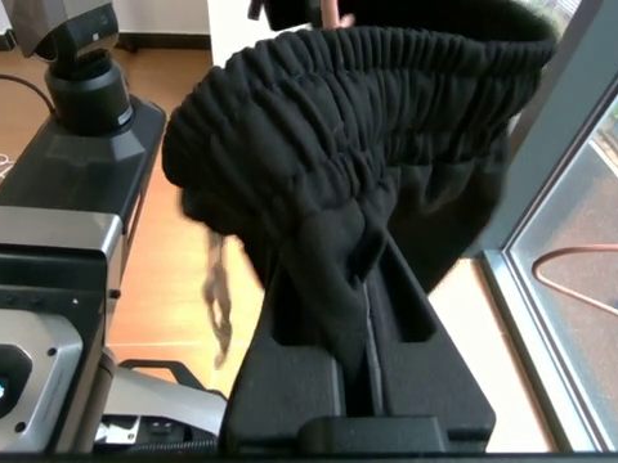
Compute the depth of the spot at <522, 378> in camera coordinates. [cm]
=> In this image, the depth of the spot at <522, 378> is roughly 120.8 centimetres.
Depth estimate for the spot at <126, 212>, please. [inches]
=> The spot at <126, 212> is at a depth of 17.2 inches.
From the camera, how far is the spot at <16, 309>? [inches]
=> In camera coordinates, the spot at <16, 309> has a depth of 15.2 inches.
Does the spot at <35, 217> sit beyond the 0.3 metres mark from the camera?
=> yes
